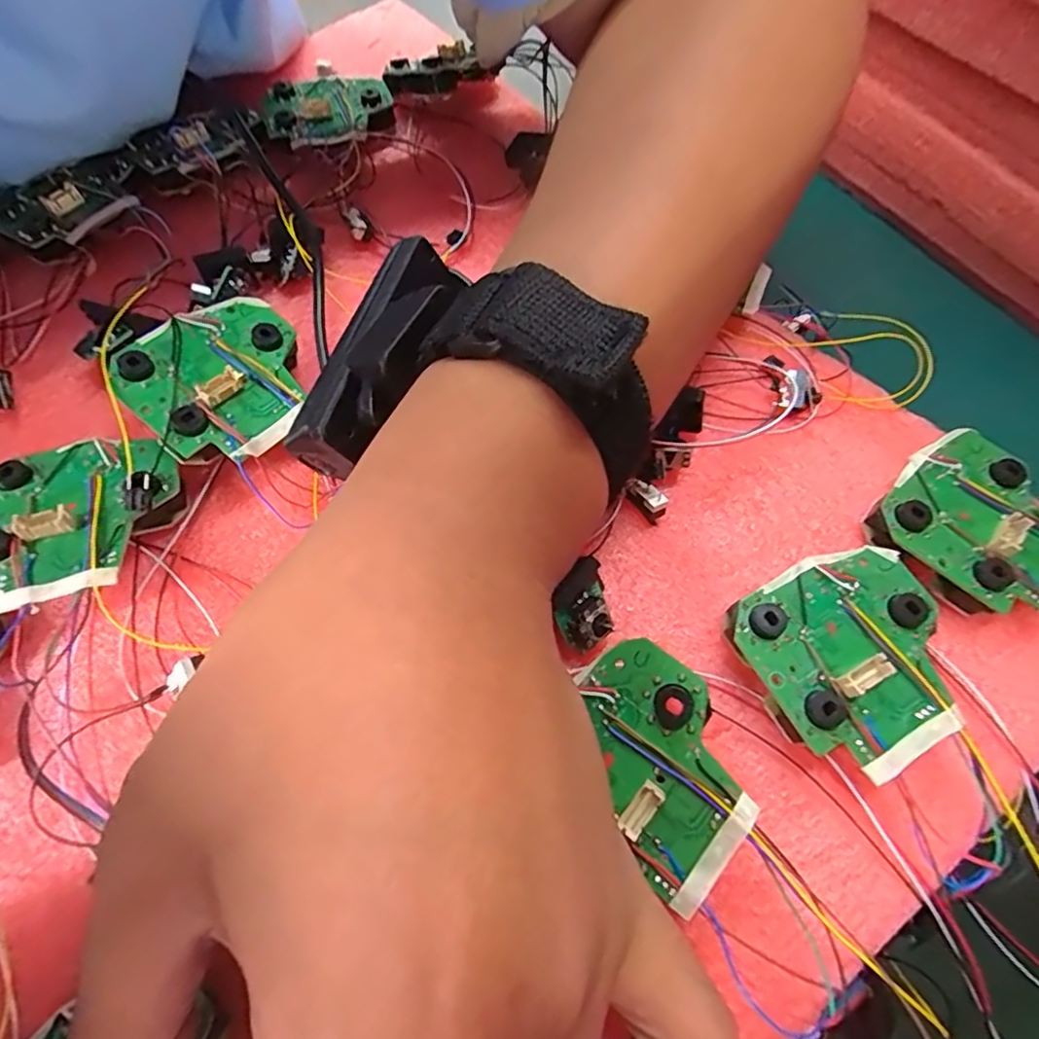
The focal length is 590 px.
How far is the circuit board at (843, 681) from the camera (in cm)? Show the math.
Edge pixels: (795, 564), (915, 761)
Physical size ~ 6.2 cm
Size in pixels = sqrt((915 - 795)**2 + (761 - 564)**2) = 231 px
Depth = focal length * physical size / size in pixels = 590 * 6.2 / 231 = 15.8 cm
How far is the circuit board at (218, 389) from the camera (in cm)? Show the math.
Edge pixels: (111, 378), (296, 380)
Physical size ~ 5.8 cm
Size in pixels = sqrt((296 - 111)**2 + (380 - 378)**2) = 185 px
Depth = focal length * physical size / size in pixels = 590 * 5.8 / 185 = 18.5 cm
